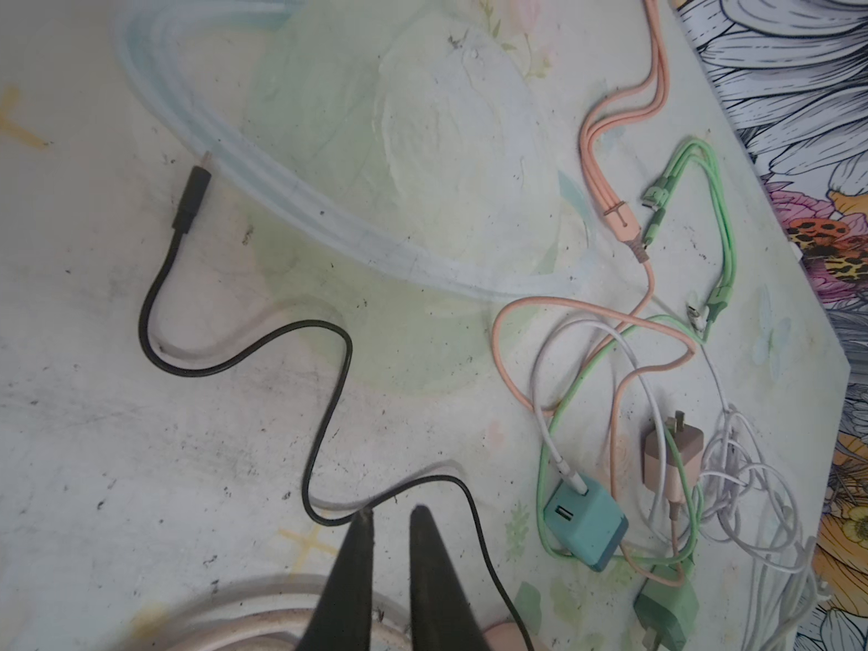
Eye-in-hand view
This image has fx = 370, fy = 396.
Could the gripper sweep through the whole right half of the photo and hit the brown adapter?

Yes

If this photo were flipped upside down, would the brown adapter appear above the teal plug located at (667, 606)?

No

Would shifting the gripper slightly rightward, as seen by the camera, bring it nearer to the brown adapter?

Yes

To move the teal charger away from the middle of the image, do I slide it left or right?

Right

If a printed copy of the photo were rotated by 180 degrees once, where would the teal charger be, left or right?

Left

